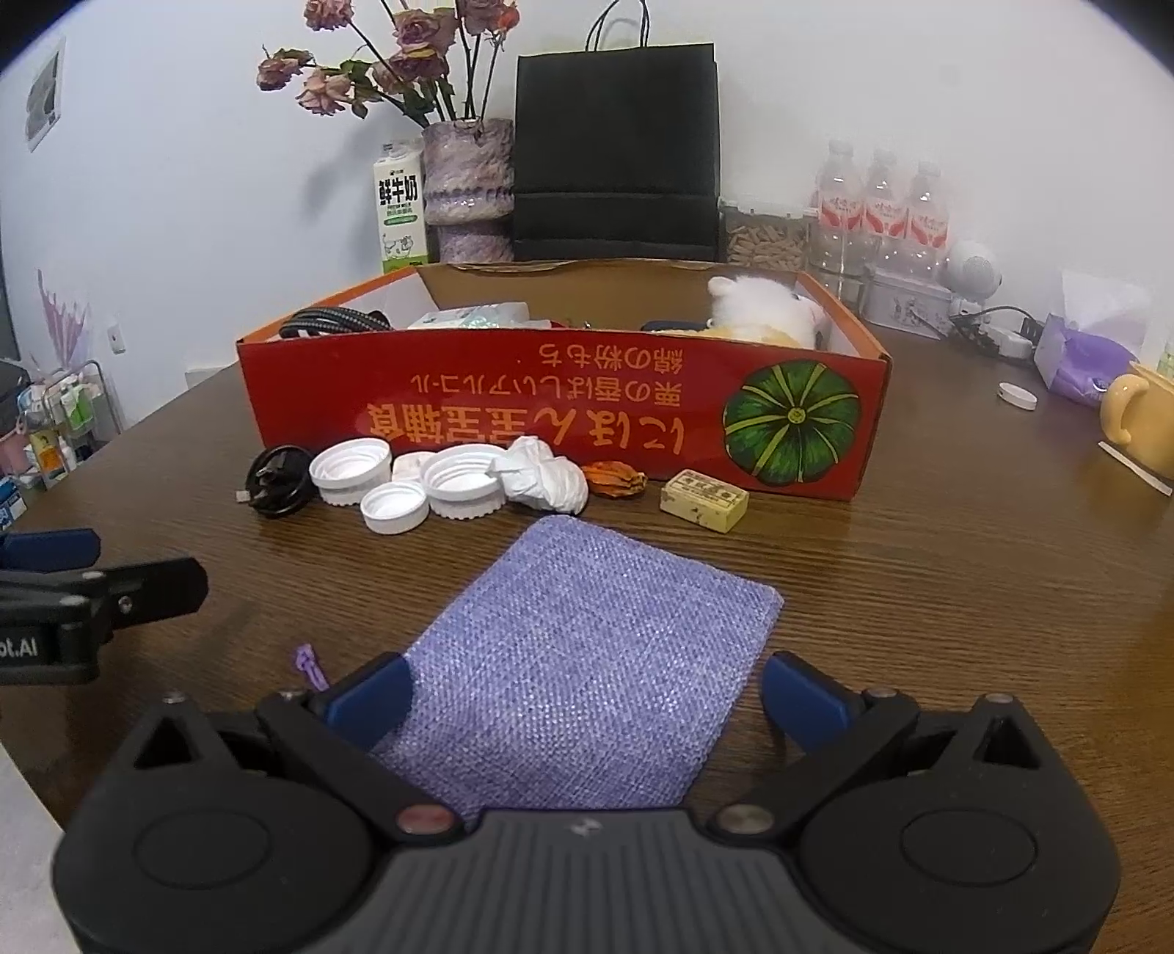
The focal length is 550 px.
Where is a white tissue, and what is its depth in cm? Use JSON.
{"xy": [536, 478], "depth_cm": 21.2}
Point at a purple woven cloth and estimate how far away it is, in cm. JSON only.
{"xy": [585, 677], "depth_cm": 15.6}
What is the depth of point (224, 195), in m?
0.768
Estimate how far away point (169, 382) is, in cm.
109.8
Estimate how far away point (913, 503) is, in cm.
23.5
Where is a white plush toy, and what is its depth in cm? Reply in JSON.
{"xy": [752, 310], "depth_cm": 24.8}
